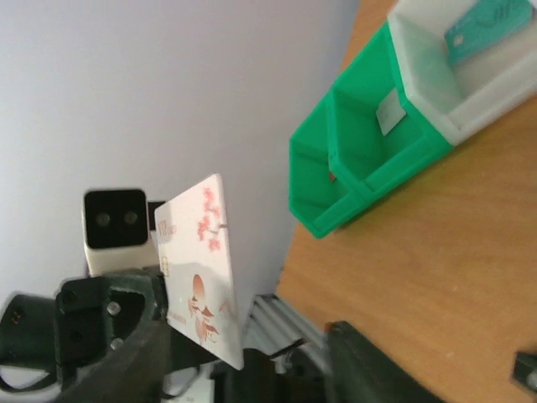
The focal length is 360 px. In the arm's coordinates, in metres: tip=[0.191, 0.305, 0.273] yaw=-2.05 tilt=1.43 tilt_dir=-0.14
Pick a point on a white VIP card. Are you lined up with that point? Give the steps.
White VIP card: at (192, 223)
Where the gripper would land if lowered vertically: (247, 340)
Error right in the picture ≈ -0.003 m
Error up in the picture ≈ 0.039 m
Picture right, in the arm's axes = (cos(yaw), sin(yaw)) = (cos(-2.05), sin(-2.05)) = (-0.461, -0.887)
Picture up, in the arm's axes = (-sin(yaw), cos(yaw)) = (0.887, -0.461)
Move = error right · picture right + error up · picture up = -0.003 · (-0.461, -0.887) + 0.039 · (0.887, -0.461) = (0.036, -0.015) m
Goal = tip + move = (0.191, 0.305) + (0.036, -0.015) = (0.227, 0.290) m
Distance to move = √(0.036² + (-0.015)²) = 0.039 m
Lined up (within 0.02 m)? 0.039 ≥ 0.02, so no
